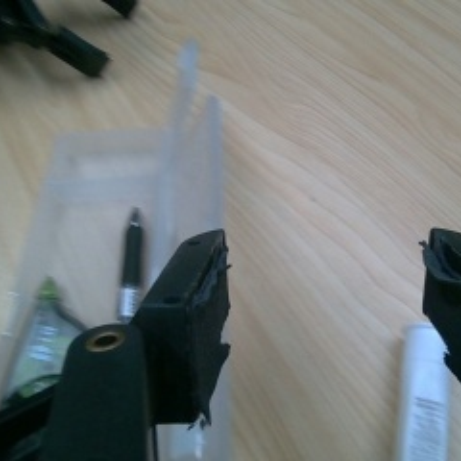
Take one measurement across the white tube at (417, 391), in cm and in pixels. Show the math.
Real span ≈ 2.1 cm
Edge pixels: (400, 391), (448, 393)
Span in the image = √((448 - 400)² + (393 - 391)²) = 48 px
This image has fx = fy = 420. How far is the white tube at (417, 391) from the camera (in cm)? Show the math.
Distance = focal length · real span / span in the image = 420 · 2.1 / 48 = 18.4 cm
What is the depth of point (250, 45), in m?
0.36
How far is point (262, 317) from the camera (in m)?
0.23
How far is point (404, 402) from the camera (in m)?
0.19
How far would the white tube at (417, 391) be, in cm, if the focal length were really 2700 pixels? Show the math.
Distance = focal length · real span / span in the image = 2700 · 2.1 / 48 = 118.1 cm
